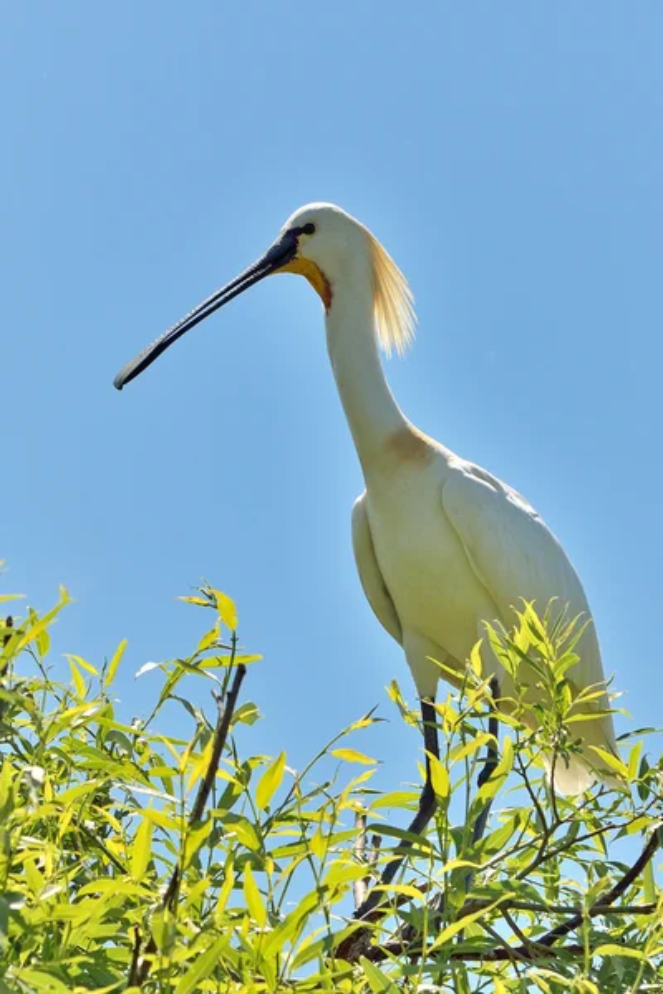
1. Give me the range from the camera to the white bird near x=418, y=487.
Estimated at 2196 millimeters.
